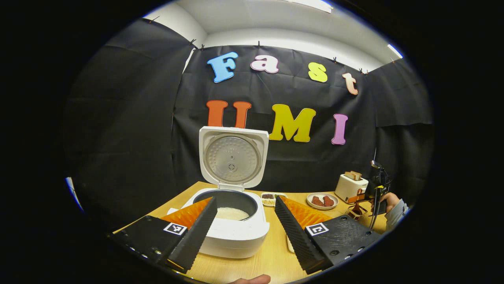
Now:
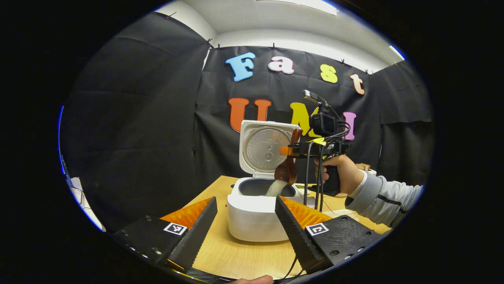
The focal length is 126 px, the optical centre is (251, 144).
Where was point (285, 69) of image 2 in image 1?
[269, 68]
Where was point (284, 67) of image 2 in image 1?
[267, 66]
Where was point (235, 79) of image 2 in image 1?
[215, 80]
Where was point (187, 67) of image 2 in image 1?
[167, 70]
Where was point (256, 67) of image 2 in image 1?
[238, 67]
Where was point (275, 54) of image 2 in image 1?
[259, 53]
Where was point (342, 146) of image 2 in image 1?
moved
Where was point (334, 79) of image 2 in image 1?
[324, 78]
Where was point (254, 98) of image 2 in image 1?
[233, 100]
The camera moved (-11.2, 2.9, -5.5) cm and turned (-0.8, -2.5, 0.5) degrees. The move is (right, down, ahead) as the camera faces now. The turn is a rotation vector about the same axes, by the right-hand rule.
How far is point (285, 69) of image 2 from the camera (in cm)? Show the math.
In image 1: (269, 68)
Lens distortion: too large to triangulate
Depth ≈ 81.6 cm
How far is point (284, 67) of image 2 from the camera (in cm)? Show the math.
In image 1: (267, 66)
Lens distortion: too large to triangulate
Depth ≈ 81.3 cm
